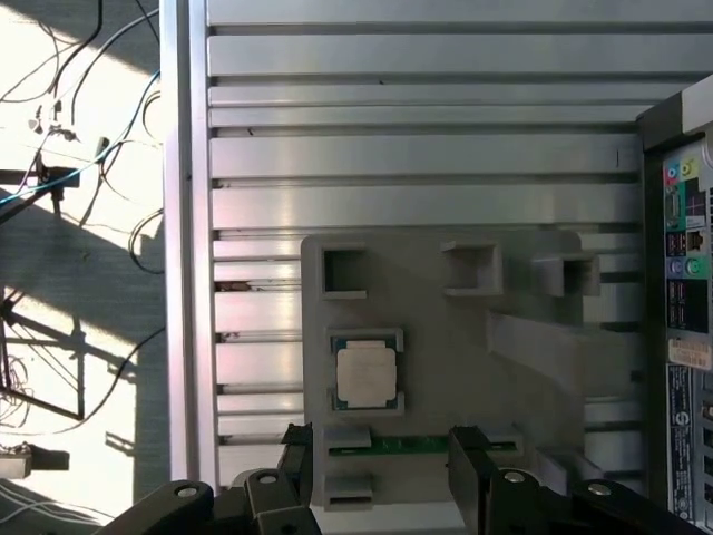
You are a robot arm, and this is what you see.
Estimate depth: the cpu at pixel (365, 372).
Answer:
It's about 32.1 cm away.
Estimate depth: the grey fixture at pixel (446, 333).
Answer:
It's about 33.8 cm away.
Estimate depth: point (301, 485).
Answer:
It's about 11.7 cm away.
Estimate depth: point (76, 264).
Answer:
It's about 115.0 cm away.
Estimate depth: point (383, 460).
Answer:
It's about 33.6 cm away.
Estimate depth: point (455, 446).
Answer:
It's about 13.4 cm away.
